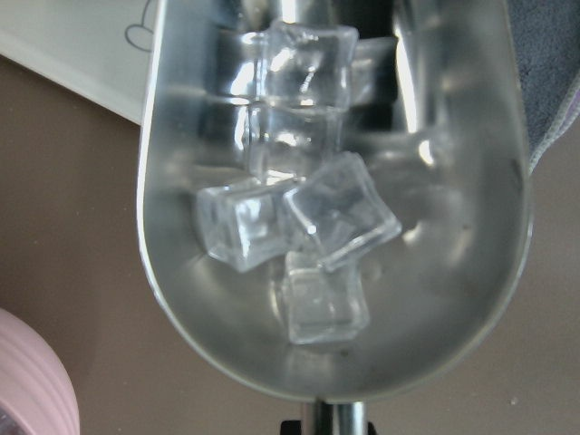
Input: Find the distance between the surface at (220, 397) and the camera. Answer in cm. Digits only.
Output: 31.2
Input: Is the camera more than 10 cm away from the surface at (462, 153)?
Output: Yep
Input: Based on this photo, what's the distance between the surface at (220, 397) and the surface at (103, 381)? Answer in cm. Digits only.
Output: 8.5
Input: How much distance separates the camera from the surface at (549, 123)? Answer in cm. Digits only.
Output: 25.4
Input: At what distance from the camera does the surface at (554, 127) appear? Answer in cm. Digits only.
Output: 25.5
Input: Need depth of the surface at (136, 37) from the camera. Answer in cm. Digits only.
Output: 23.3
